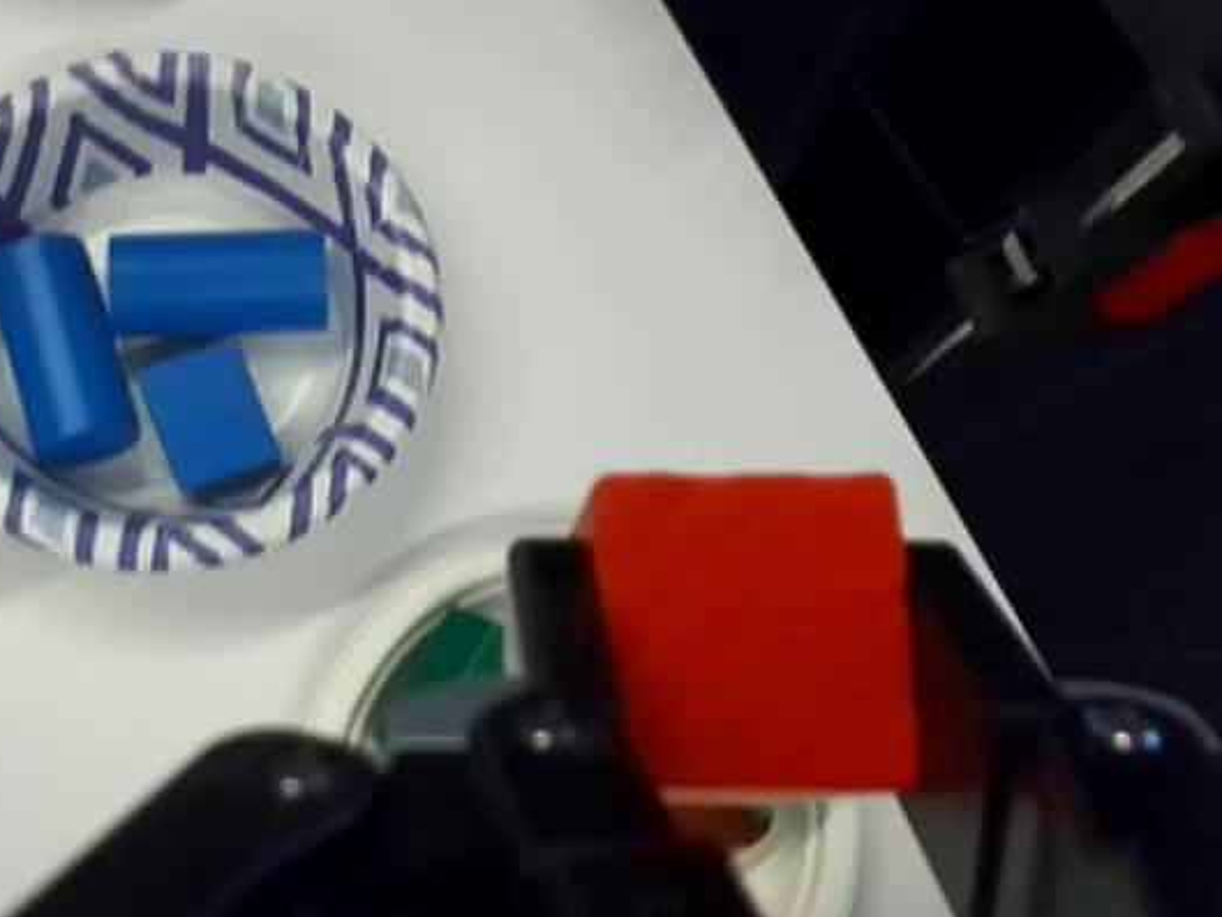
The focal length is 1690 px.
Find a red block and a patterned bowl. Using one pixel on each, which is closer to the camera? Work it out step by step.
Red block: at (751, 567), depth ≈ 15.6 cm
Patterned bowl: at (146, 144), depth ≈ 49.2 cm
Depths: 15.6 < 49.2
Closer to the camera: red block
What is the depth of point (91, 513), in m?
0.45
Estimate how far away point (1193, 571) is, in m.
1.32
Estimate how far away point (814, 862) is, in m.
0.45
